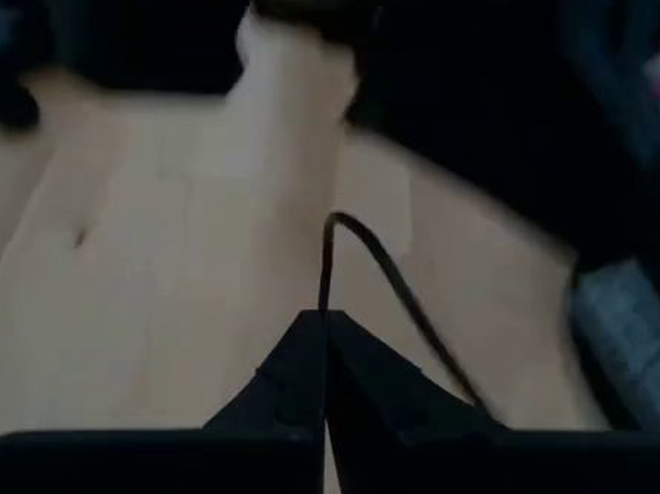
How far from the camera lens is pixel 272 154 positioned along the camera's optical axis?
290 mm

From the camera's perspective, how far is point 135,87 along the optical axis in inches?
3.19

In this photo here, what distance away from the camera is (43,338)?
0.215 metres

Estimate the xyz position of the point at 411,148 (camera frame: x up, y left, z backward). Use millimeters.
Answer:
(23, -19, -116)

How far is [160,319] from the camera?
22.7 centimetres

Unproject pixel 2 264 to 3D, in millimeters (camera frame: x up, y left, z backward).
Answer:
(-9, 171, -233)

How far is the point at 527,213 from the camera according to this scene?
0.111 meters

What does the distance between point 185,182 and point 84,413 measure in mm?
135

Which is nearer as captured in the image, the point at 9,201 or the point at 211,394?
the point at 211,394

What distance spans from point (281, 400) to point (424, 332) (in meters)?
0.182

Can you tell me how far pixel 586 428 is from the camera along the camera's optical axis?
8.71 inches

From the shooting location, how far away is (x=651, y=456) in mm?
38

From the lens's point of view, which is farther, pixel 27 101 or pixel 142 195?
pixel 27 101

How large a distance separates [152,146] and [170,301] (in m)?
0.108

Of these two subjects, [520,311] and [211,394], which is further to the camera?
[520,311]

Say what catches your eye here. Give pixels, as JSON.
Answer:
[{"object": "thin cord", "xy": [399, 283]}]

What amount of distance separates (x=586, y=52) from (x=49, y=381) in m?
0.229

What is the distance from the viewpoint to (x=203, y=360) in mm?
218
